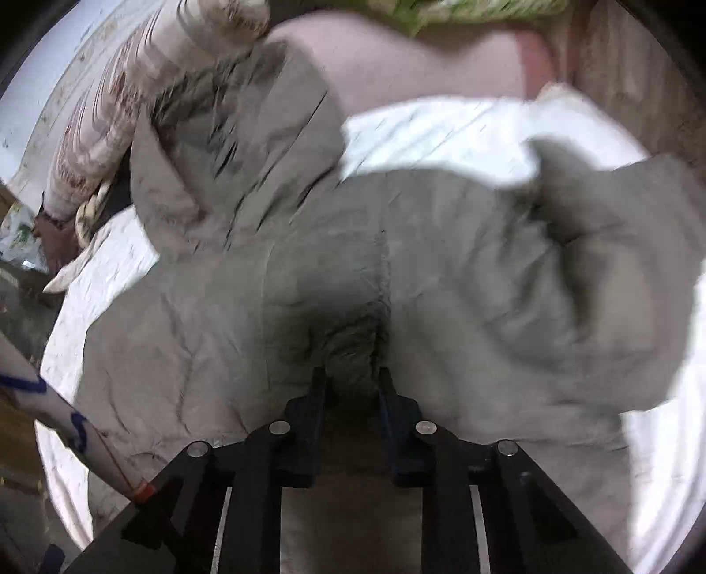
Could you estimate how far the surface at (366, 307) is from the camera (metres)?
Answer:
0.15 m
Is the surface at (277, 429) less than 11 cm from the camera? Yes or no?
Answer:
Yes
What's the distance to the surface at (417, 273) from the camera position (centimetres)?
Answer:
16 cm
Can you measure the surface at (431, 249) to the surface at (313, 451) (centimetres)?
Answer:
14 cm
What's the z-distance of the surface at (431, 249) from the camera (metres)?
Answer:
0.17 m
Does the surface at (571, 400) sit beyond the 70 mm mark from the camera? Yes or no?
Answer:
Yes
